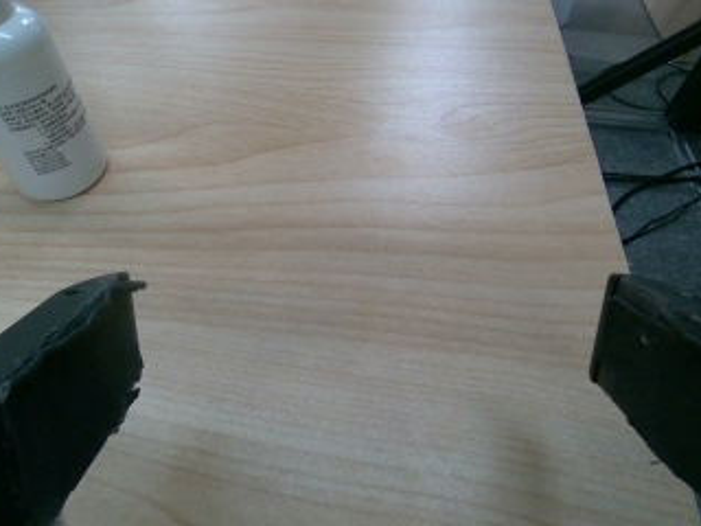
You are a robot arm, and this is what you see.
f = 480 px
what is distance of the bottle at x=16, y=99 to the camera
Report lengths in centimeters.
12.4 cm

Range to the spot at pixel x=412, y=158? Report lengths in centimeters.
16.8 cm

The spot at pixel x=123, y=143 vs the spot at pixel x=193, y=292: how much deeper into the scene is the first? Report lengths in centimeters.
3.8 cm

